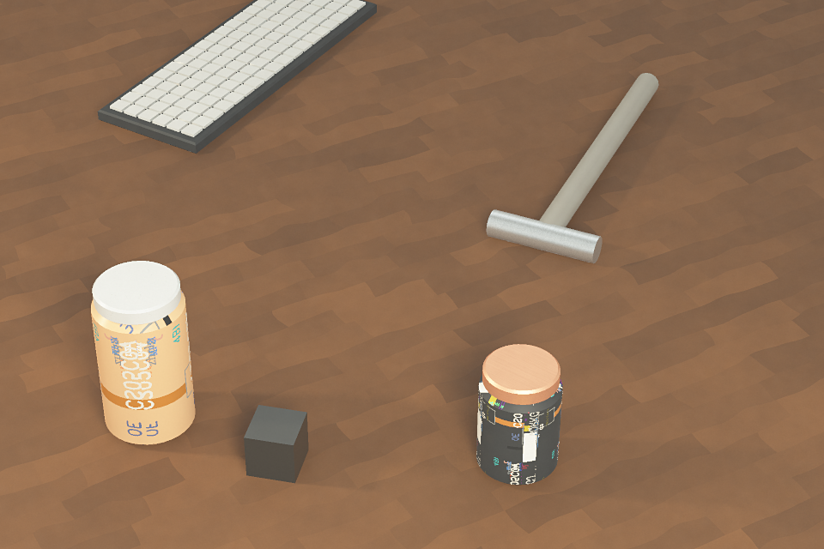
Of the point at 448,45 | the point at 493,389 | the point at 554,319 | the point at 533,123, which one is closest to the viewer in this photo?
the point at 493,389

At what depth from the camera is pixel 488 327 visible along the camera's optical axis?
168.2 centimetres

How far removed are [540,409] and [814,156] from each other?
1.971ft

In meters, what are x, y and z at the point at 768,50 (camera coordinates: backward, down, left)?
(-2.093, -0.257, -0.408)

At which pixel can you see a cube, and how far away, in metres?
[276, 443], 1.493 metres

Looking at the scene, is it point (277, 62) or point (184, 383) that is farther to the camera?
point (277, 62)

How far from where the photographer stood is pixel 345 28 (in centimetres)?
210.5

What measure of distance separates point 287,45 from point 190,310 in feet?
1.54

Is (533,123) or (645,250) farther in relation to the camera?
(533,123)

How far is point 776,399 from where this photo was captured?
160.2 centimetres

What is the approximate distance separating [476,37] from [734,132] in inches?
13.30

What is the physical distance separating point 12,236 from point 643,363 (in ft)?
2.07

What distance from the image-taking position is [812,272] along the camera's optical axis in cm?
175.2

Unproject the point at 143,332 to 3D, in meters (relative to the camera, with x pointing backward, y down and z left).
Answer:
(-1.473, 0.047, 0.216)

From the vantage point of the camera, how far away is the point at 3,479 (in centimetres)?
151.7

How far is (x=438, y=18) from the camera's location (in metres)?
2.15

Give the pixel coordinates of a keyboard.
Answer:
(233,69)

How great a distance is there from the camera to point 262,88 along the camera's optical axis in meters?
1.99

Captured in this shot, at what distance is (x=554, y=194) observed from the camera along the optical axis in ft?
6.09
